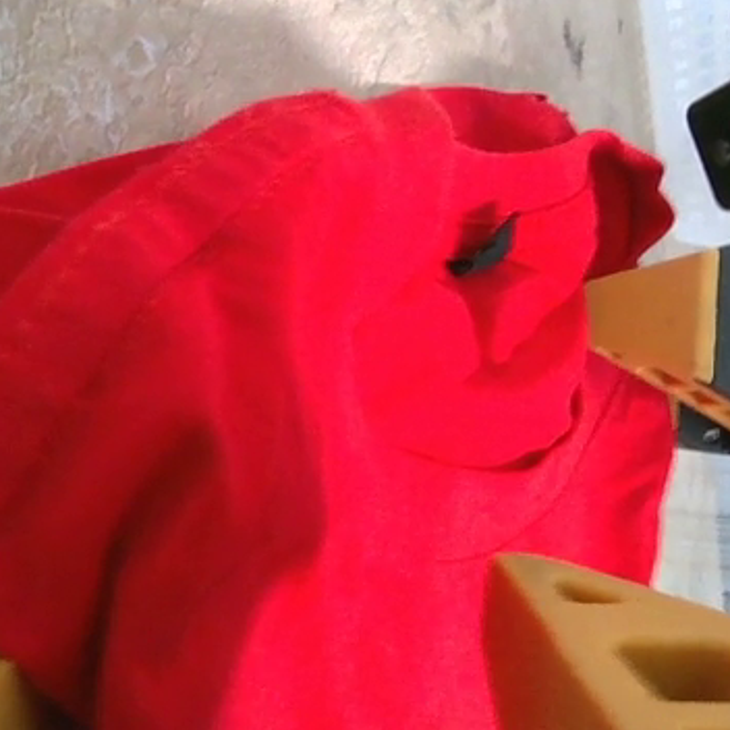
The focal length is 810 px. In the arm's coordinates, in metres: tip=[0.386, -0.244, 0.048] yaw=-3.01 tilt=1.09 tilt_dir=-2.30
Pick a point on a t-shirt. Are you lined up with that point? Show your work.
T-shirt: at (218, 438)
Where the gripper would land, going straight down: (91, 565)
Error right in the picture ≈ -0.018 m, after correcting for the viewing angle (in raw pixels, the point is right of the landing spot)
Error up in the picture ≈ 0.018 m
Picture right, in the arm's axes = (cos(yaw), sin(yaw)) = (cos(-3.01), sin(-3.01)) = (-0.991, -0.131)
Picture up, in the arm's axes = (-sin(yaw), cos(yaw)) = (0.131, -0.991)
Move = error right × picture right + error up × picture up = -0.018 × (-0.991, -0.131) + 0.018 × (0.131, -0.991) = (0.020, -0.015) m
Goal = tip + move = (0.386, -0.244) + (0.020, -0.015) = (0.406, -0.259) m
Distance to move = √(0.020² + (-0.015)²) = 0.025 m
Lined up (within 0.02 m)? 0.025 ≥ 0.02, so no
